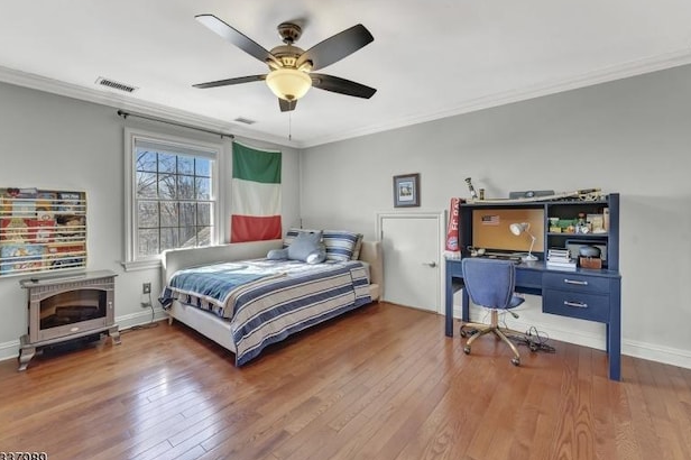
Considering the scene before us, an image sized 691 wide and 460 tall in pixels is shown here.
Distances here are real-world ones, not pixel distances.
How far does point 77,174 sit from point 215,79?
1671mm

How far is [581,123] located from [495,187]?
2.99 feet

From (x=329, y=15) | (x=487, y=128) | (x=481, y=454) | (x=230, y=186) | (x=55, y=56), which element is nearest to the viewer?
(x=481, y=454)

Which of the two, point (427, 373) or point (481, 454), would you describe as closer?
point (481, 454)

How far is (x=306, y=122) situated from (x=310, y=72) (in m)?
2.12

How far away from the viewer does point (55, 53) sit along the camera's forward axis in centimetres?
239

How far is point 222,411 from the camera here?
6.55 ft

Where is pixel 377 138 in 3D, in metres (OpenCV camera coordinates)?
(0.44, -1.27, 4.37)

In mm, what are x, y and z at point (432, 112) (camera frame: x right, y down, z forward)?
(1035, -1397, 3754)

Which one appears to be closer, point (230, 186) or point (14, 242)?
point (14, 242)

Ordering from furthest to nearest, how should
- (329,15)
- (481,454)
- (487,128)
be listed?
(487,128)
(329,15)
(481,454)

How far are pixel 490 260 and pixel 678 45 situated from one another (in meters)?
2.07

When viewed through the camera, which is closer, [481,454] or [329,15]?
[481,454]

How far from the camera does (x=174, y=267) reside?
360cm

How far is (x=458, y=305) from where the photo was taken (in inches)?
146

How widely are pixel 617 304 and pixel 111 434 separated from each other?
11.1ft

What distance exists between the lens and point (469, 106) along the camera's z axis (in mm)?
3490

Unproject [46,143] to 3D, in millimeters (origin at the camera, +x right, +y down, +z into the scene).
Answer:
(-2740, -798, 2894)

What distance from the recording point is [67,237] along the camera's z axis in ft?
9.84

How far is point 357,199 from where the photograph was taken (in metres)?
4.63

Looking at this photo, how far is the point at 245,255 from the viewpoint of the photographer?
4.38 metres

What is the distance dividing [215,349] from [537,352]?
289cm

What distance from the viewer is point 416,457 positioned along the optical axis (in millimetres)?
1611
